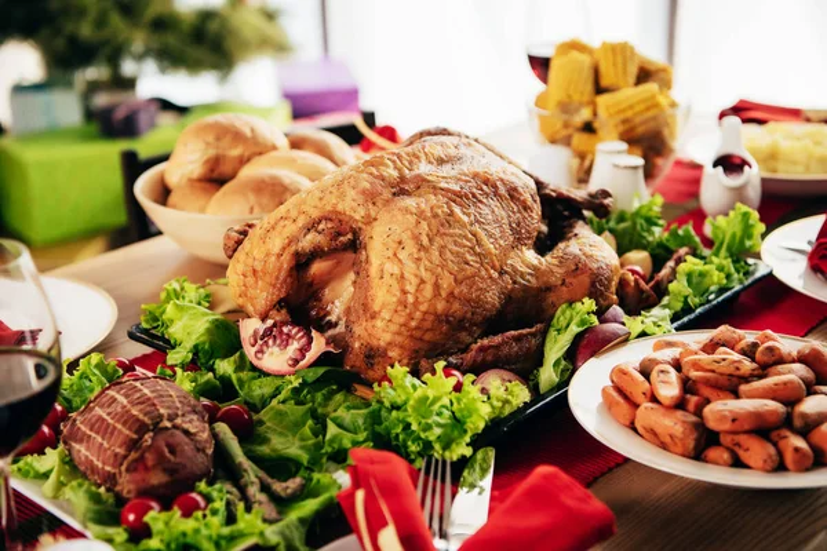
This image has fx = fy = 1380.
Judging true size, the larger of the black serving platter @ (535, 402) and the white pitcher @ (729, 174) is the black serving platter.
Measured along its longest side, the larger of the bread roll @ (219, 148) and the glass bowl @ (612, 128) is the glass bowl.
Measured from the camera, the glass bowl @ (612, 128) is 5.0 feet away.
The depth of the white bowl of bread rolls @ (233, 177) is 4.5 feet.
